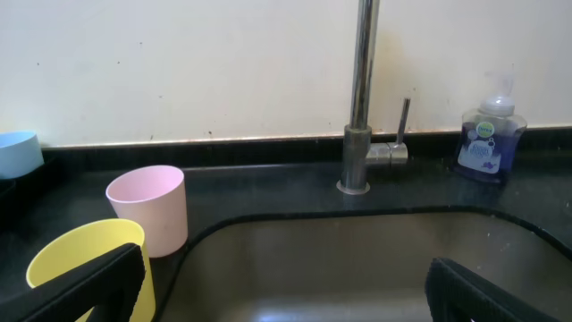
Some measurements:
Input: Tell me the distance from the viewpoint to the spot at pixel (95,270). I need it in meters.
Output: 0.075 m.
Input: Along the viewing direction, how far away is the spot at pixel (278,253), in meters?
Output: 0.358 m.
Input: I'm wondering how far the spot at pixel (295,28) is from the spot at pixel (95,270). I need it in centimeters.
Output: 40.8 cm.
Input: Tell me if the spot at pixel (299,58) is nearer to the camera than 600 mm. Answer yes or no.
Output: Yes.
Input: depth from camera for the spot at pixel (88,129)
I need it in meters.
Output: 0.478 m.
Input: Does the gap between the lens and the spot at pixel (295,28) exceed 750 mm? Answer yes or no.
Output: No.
